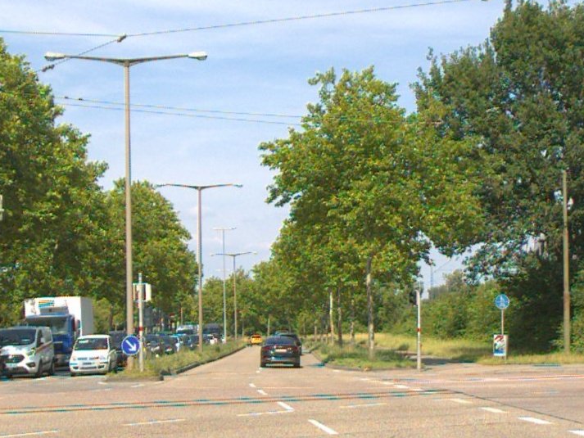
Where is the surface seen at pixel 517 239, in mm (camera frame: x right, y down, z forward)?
(10879, 947, 63799)

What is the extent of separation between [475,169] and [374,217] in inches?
232

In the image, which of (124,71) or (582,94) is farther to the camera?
(582,94)

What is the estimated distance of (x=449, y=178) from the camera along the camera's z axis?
5891cm

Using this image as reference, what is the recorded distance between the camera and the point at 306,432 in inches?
725

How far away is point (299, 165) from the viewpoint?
59.2 m

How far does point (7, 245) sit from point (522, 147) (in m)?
25.8

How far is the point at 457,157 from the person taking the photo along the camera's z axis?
69.5 meters

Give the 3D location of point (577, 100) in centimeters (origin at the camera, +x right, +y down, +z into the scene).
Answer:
(1375, -544, 6402)

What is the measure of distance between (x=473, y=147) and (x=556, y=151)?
7.22m

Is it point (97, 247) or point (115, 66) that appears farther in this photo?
point (97, 247)

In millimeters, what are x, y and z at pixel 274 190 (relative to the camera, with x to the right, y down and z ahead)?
(-756, -1242, 60170)

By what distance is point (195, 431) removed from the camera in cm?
1858

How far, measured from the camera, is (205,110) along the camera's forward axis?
2752 cm

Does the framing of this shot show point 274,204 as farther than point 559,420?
Yes

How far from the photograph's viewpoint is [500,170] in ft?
225

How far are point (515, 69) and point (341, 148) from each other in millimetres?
11575

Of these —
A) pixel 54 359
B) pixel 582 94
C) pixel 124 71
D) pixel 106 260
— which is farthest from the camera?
pixel 106 260

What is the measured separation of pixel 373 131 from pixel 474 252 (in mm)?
15705

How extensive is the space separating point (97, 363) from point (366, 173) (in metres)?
14.8

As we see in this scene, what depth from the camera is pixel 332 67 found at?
61.2m

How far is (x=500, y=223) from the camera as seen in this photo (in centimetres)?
7320

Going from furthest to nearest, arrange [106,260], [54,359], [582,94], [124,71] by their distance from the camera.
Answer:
[106,260], [582,94], [54,359], [124,71]
